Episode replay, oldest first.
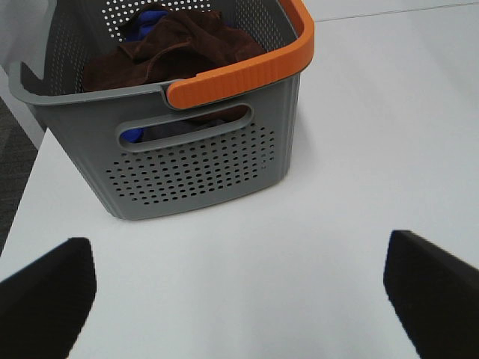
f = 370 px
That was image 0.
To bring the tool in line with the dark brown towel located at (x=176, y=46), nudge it left.
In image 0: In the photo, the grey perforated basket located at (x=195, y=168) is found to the left of the gripper.
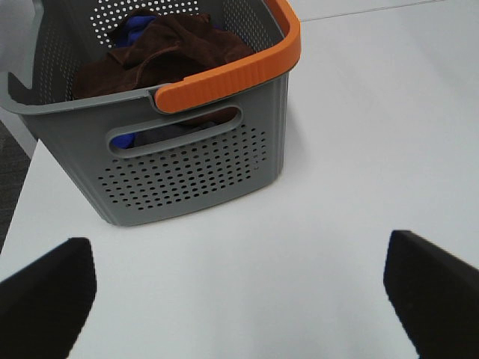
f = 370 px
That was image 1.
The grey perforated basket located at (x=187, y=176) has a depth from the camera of 15.0 inches.
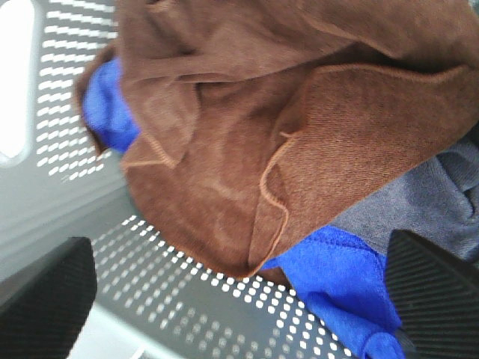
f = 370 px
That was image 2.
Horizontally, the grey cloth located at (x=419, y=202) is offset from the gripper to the right.
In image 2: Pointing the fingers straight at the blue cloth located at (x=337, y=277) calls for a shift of 3.1 inches right and 4.3 inches down.
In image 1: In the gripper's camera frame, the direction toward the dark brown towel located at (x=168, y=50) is up.
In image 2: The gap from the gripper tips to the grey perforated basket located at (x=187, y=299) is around 7.2 inches.
